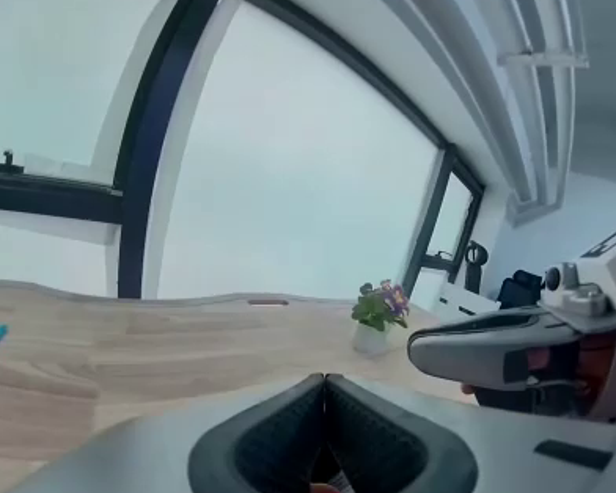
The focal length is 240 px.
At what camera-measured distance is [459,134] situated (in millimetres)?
1297

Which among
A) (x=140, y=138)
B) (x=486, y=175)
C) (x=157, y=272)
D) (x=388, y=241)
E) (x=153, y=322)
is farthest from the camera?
(x=486, y=175)

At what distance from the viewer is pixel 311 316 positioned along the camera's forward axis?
625 mm

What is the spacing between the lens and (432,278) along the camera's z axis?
6.249ft

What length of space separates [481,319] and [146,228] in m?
0.807

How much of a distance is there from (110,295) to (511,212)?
10.842 feet

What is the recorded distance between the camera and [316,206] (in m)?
1.100

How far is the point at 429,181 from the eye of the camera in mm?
1547

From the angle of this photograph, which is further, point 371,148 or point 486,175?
point 486,175

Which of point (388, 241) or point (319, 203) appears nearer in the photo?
point (319, 203)

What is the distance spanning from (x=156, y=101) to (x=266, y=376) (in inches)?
29.76

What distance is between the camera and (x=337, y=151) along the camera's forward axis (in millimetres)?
1075

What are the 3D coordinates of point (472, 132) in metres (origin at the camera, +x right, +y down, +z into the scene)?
(1.002, -0.721, 1.209)

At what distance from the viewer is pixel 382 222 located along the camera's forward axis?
4.554ft

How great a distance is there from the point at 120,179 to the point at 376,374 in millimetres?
838

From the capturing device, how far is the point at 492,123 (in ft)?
4.139

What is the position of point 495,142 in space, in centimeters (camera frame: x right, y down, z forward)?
(135.1, -78.4, 137.0)

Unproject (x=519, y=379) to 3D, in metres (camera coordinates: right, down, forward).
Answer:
(0.112, 0.070, 0.088)

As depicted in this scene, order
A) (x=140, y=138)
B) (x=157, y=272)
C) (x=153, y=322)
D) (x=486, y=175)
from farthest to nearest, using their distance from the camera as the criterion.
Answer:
1. (x=486, y=175)
2. (x=157, y=272)
3. (x=140, y=138)
4. (x=153, y=322)

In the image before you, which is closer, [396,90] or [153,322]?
[153,322]

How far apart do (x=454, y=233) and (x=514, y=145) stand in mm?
920

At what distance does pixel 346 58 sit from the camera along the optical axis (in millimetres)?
912

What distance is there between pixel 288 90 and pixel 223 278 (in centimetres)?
81.0
